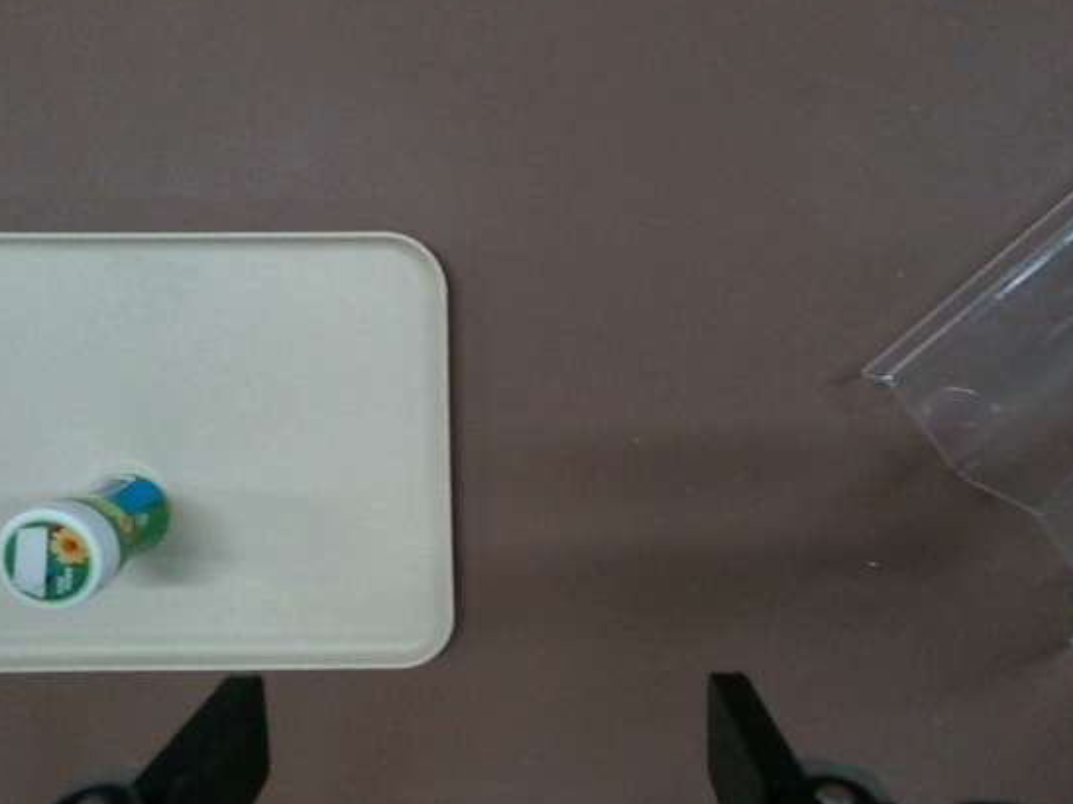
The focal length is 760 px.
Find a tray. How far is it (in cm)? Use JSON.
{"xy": [291, 378], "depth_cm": 45.5}
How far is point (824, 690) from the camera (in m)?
0.503
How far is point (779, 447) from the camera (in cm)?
47.3
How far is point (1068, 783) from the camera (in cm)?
52.0
